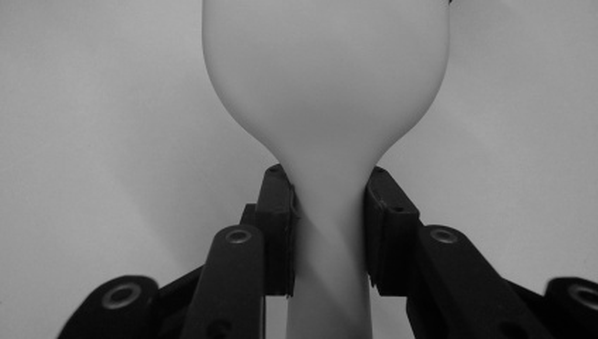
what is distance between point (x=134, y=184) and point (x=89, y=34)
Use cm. 11.7 cm
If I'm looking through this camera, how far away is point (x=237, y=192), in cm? 18.2 cm
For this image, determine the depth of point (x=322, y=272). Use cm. 8.3 cm
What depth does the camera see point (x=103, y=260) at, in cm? 16.1 cm
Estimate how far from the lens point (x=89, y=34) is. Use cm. 21.0 cm
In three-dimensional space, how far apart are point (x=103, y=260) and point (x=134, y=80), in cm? 11.3 cm
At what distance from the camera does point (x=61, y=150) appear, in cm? 17.9 cm
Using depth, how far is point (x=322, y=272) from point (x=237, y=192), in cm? 10.9 cm
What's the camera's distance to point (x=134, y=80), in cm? 20.1 cm
